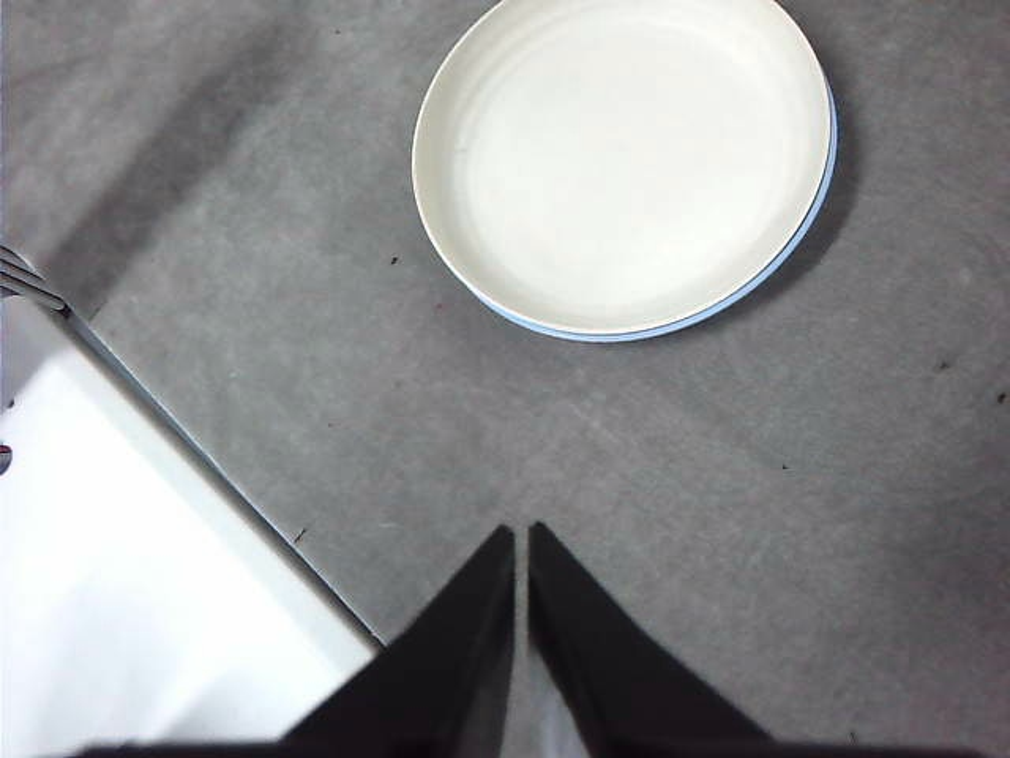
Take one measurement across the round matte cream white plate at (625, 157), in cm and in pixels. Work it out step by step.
Actual span ≈ 20.4 cm
Opposite edges: (414, 170), (830, 170)
Apparent span = 830 - 414 = 416 px
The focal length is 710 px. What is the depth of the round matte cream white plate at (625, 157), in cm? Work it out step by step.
Depth = focal length × actual span / apparent span = 710 × 20.4 / 416 = 34.8 cm
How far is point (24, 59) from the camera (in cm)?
57.1
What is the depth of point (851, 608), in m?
0.286
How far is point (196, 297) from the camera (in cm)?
44.0
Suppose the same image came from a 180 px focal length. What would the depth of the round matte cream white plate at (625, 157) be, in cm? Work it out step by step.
Depth = focal length × actual span / apparent span = 180 × 20.4 / 416 = 8.8 cm
